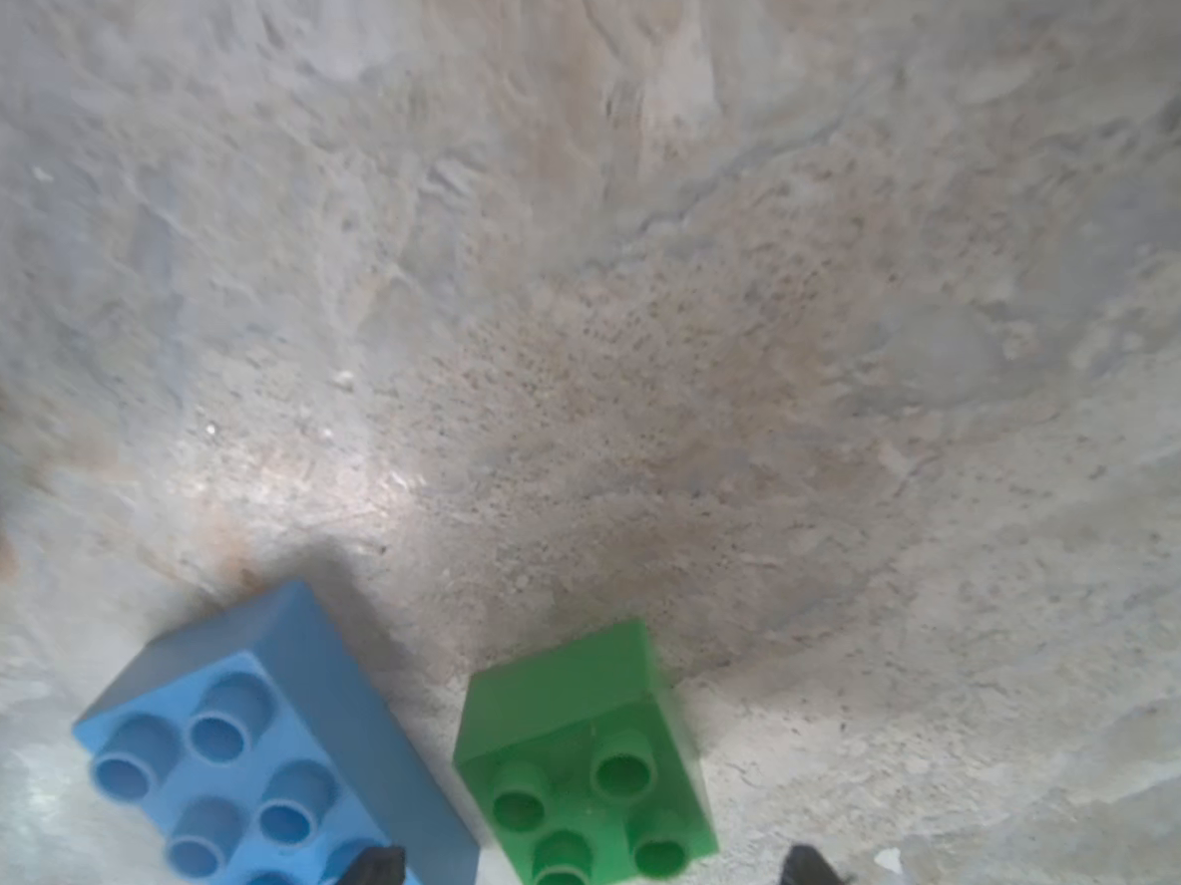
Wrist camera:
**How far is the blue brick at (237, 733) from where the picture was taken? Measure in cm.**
around 9.6 centimeters

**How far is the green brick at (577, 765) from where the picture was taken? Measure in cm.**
around 9.6 centimeters

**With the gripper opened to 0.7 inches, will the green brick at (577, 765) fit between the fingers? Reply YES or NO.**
NO

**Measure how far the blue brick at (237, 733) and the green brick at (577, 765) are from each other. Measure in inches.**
around 1.9 inches

